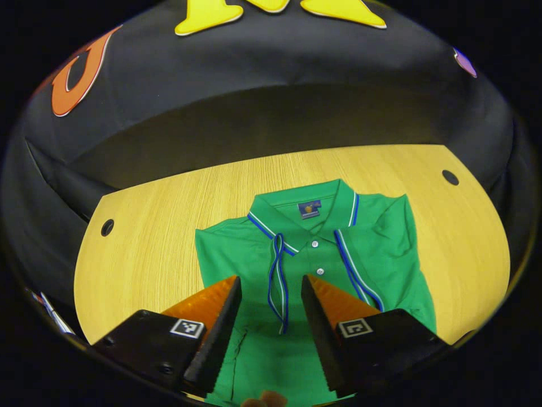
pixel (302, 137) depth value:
31.1 cm.
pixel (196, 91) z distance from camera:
21.0 cm.
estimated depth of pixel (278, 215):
24.5 cm.
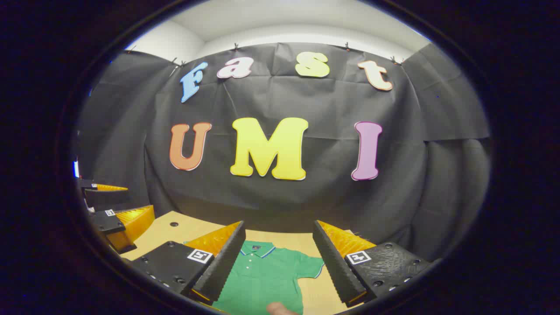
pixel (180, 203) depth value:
64.4 cm.
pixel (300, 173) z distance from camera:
61.8 cm.
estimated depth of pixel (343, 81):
61.1 cm.
